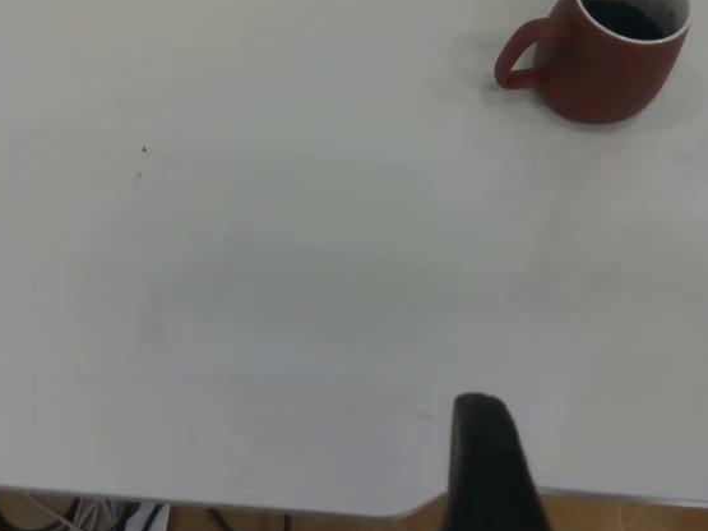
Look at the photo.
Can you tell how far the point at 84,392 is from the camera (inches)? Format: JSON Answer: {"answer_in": 19}
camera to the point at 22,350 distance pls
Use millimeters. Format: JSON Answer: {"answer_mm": 479}
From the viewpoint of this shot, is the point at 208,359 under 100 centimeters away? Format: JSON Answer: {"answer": true}
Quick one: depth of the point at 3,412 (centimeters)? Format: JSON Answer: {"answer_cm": 46}
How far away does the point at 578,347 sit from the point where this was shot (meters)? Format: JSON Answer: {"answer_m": 0.50}
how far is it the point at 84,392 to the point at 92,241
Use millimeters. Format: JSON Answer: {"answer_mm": 102}
